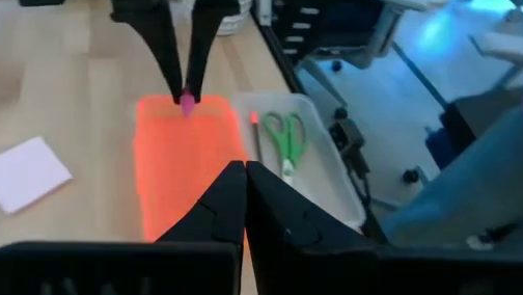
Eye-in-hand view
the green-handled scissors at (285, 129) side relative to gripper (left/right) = right
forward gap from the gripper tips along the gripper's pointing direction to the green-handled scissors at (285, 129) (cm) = 38.2
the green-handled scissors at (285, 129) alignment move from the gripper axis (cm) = 9.9 to the right, 13.6 down
